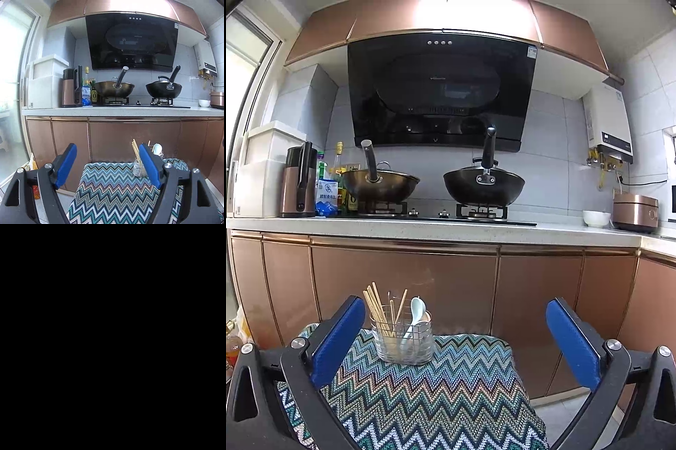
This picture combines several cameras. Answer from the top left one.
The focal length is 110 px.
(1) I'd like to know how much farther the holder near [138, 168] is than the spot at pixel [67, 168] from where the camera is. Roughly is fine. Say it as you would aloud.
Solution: thirty-seven centimetres
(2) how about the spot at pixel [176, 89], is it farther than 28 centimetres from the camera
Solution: yes
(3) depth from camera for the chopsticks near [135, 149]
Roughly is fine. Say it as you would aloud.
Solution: forty-eight centimetres
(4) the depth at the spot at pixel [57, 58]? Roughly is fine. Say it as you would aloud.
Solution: fifty-nine centimetres
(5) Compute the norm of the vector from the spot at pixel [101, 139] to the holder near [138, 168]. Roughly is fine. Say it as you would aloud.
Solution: twenty-seven centimetres
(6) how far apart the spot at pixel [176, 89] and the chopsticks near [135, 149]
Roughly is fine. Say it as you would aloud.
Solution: fifty-five centimetres
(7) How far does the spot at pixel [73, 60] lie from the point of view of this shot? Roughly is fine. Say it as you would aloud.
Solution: one hundred seven centimetres
